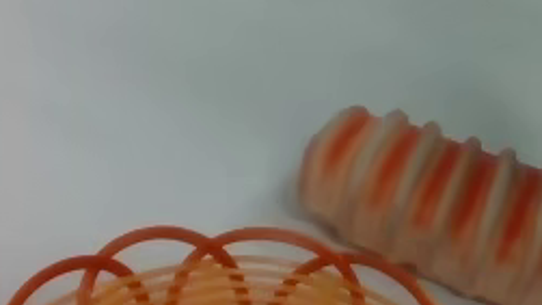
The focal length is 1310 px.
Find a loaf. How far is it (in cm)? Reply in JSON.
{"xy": [497, 221], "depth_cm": 44.7}
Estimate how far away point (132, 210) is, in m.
0.457
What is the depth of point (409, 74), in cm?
58.2
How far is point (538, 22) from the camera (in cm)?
65.7
